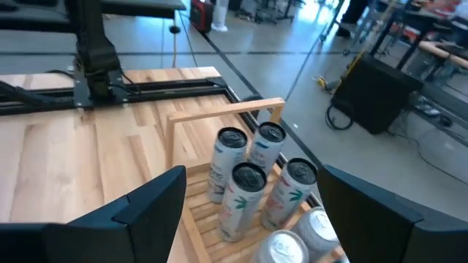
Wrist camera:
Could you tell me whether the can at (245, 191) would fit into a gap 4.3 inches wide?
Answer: yes
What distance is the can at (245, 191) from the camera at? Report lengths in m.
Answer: 0.333 meters
